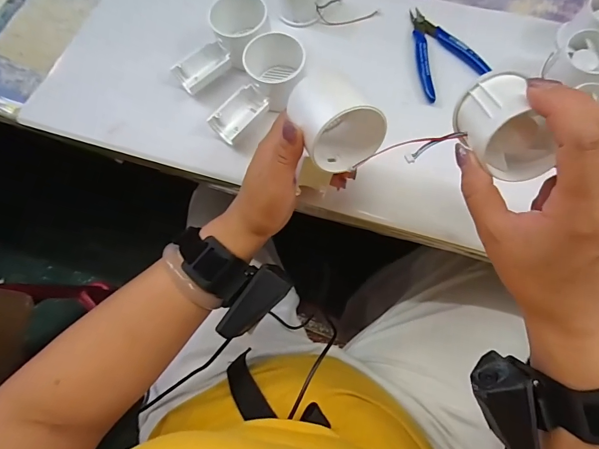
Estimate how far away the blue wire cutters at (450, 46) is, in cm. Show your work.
Endpoints: (410, 10), (490, 70)
Physical size: about 11.2 cm
Apparent size = sqrt((490 - 410)^2 + (70 - 10)^2) = 100 px
Focal length: about 360 px
Depth = focal length * physical size / apparent size = 360 * 11.2 / 100 = 40.3 cm
